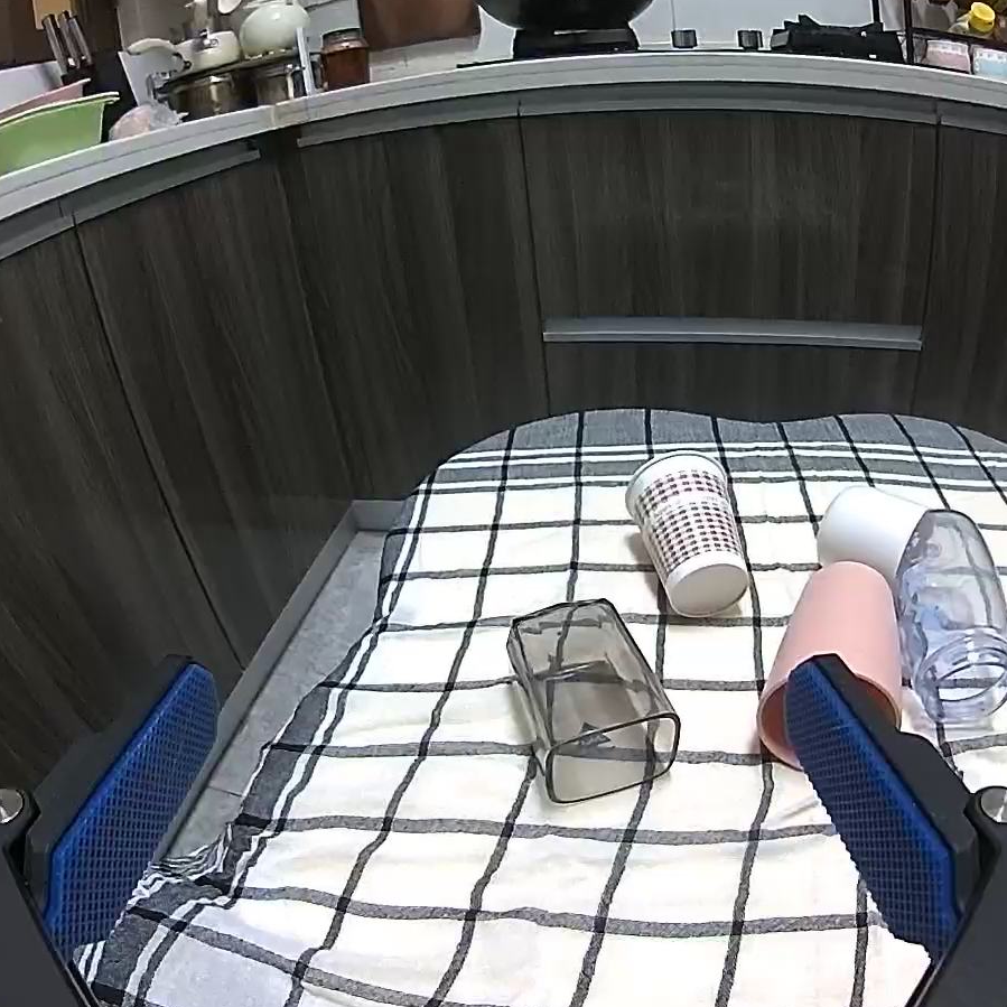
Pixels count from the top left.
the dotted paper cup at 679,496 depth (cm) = 43.5
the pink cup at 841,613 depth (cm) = 32.1
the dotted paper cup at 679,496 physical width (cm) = 5.9
